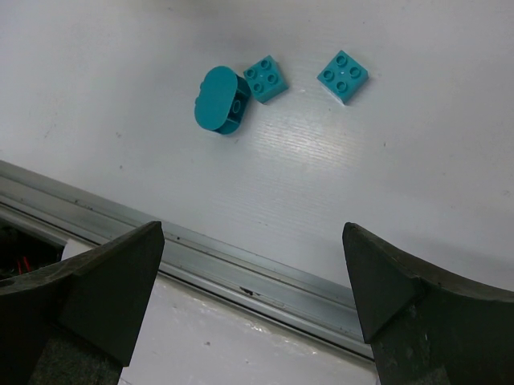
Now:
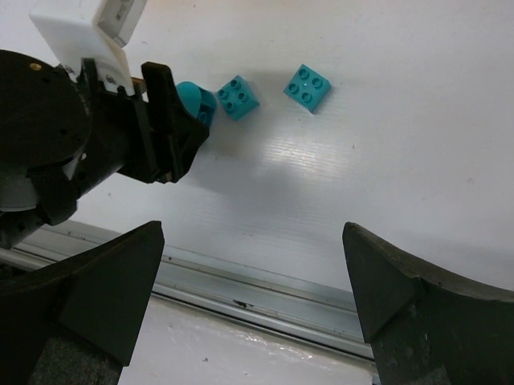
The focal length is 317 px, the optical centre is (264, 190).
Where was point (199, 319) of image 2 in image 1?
[204, 303]
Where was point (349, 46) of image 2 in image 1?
[393, 36]
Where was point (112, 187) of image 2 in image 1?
[124, 159]
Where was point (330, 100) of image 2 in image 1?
[365, 92]
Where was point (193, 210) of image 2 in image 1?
[208, 192]
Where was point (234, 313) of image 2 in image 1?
[240, 300]
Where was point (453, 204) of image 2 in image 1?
[484, 216]
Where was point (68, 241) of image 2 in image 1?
[75, 210]
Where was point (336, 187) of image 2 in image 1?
[362, 184]
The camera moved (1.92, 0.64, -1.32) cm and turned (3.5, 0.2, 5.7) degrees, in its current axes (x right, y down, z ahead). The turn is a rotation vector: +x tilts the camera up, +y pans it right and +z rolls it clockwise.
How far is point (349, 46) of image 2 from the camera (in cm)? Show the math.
Match in image 1: (393, 36)
Lens distortion: small
With the camera's turn undone = (393, 36) rotated by (-3.5, -0.2, -5.7) degrees = (374, 48)
Shift in x = 374 - 349 = 25 px
Pixels from centre = 374 - 264 = 110 px
Depth = (focal length * move right - pixels from centre * move ahead) / shift = (317 * 1.92 - 110 * (-1.32)) / 25 = (608.64 - (-145.2)) / 25 = 753.84 / 25 = 30.2 cm
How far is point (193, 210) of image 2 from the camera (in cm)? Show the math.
Match in image 1: (208, 192)
Lens distortion: small
With the camera's turn undone = (208, 192) rotated by (-3.5, -0.2, -5.7) degrees = (208, 217)
Shift in x = 208 - 193 = 15 px
Pixels from centre = 208 - 264 = -56 px
Depth = (focal length * move right - pixels from centre * move ahead) / shift = (317 * 1.92 - (-56) * (-1.32)) / 15 = (608.64 - 73.92) / 15 = 534.72 / 15 = 35.6 cm
